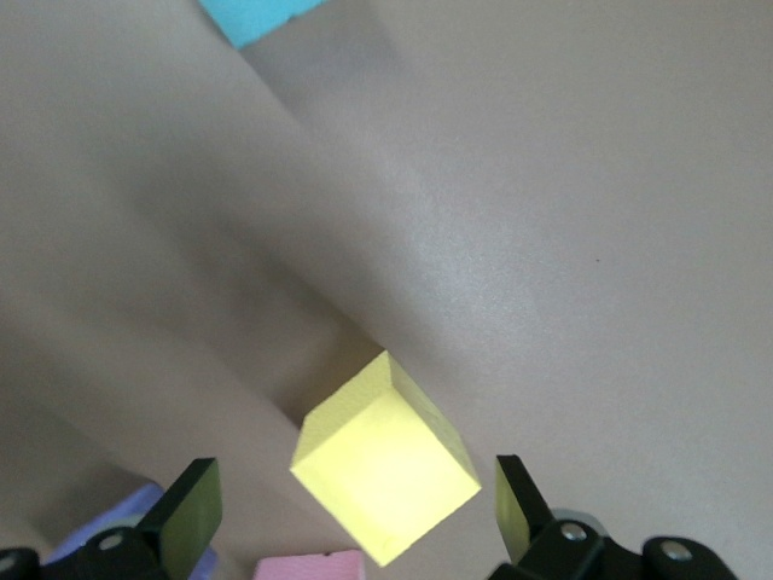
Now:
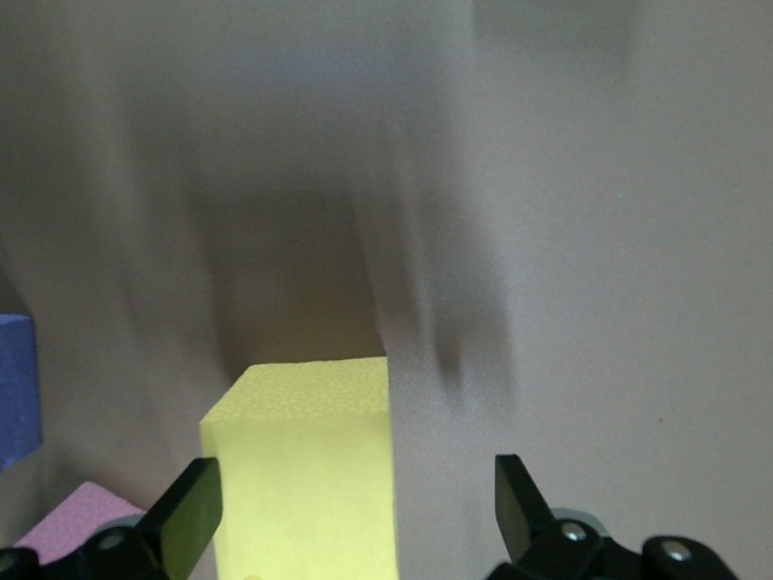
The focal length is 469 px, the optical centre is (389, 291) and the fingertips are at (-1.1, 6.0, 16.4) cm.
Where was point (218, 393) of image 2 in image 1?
[293, 442]
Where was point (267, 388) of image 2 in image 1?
[320, 422]
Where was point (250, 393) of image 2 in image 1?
[311, 433]
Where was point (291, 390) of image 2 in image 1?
[334, 414]
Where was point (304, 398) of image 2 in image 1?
[343, 412]
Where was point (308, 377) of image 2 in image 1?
[342, 398]
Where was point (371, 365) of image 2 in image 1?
[377, 363]
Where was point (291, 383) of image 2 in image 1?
[333, 409]
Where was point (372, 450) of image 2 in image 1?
[399, 415]
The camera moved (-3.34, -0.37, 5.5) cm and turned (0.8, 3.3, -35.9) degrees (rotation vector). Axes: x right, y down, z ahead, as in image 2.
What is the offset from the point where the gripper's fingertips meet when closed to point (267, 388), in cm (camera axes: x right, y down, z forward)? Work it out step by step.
In image 1: (320, 422)
Lens distortion: small
Without the rotation = (320, 422) rotated by (-0.8, -3.3, 35.9) degrees = (226, 356)
Parallax in x = 226 − 267 = -41 px
Pixels from centre = 226 − 389 = -163 px
Depth = (focal length × move right − pixels from centre × move ahead) ÷ parallax = (469 × (-3.34) − (-163) × 5.5) ÷ (-41) = (-1566.46 − (-896.5)) ÷ (-41) = -669.96 ÷ (-41) = 16.3 cm
Right of the camera = (x − centre x) × depth ÷ focal length = (267 − 389) × 16.3 ÷ 469 = -4.2 cm
Down from the camera = (y − centre y) × depth ÷ focal length = (388 − 291) × 16.3 ÷ 469 = 3.4 cm
From the fingertips = (right, down, depth) − fingertips = (-4.2, 3.4, 16.3) − (-1.1, 6.0, 16.4) = (-3.1, -2.6, -0.1) cm
If I closed now, would that point be between the fingertips? no
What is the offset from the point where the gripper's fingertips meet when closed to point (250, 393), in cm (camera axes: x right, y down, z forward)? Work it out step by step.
In image 1: (311, 433)
Lens distortion: small
Without the rotation = (311, 433) rotated by (-0.8, -3.3, 35.9) degrees = (212, 360)
Parallax in x = 212 − 250 = -38 px
Pixels from centre = 212 − 389 = -177 px
Depth = (focal length × move right − pixels from centre × move ahead) ÷ parallax = (469 × (-3.34) − (-177) × 5.5) ÷ (-38) = (-1566.46 − (-973.5)) ÷ (-38) = -592.96 ÷ (-38) = 15.6 cm
Right of the camera = (x − centre x) × depth ÷ focal length = (250 − 389) × 15.6 ÷ 469 = -4.6 cm
Down from the camera = (y − centre y) × depth ÷ focal length = (393 − 291) × 15.6 ÷ 469 = 3.4 cm
From the fingertips = (right, down, depth) − fingertips = (-4.6, 3.4, 15.6) − (-1.1, 6.0, 16.4) = (-3.5, -2.6, -0.8) cm
If I closed now, would that point be between the fingertips? no
